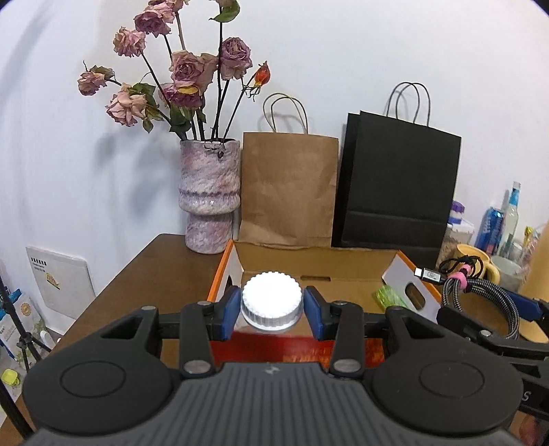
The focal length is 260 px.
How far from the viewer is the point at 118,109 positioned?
330mm

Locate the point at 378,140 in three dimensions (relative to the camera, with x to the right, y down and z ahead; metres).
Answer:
(0.205, -0.172, 0.449)

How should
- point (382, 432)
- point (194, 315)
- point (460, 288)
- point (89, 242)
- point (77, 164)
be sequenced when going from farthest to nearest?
point (89, 242)
point (77, 164)
point (460, 288)
point (194, 315)
point (382, 432)

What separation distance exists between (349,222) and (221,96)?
0.342 m

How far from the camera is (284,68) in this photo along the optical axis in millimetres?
496

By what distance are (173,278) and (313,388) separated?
44.0 centimetres

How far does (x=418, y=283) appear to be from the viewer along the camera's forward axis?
0.377 metres

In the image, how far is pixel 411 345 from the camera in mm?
64

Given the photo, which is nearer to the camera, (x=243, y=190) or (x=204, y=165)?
(x=204, y=165)

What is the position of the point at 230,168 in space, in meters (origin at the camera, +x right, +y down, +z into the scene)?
(-0.085, -0.119, 0.490)

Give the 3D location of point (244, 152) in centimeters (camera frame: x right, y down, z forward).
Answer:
(-6.3, -16.7, 53.6)

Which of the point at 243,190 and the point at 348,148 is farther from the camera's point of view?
the point at 243,190

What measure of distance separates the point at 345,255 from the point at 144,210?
1.718 ft

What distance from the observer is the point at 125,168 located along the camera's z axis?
59.8cm

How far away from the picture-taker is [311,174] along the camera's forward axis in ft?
1.707

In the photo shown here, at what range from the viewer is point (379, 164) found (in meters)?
0.462

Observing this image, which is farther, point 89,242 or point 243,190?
point 89,242

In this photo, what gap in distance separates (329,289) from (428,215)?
275mm

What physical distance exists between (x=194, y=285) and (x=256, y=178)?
25.8cm

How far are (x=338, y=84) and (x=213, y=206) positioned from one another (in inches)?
15.27

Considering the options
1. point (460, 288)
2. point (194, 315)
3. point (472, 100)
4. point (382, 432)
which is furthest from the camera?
point (472, 100)

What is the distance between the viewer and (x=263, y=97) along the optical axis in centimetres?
52.5

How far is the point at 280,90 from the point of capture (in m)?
0.517
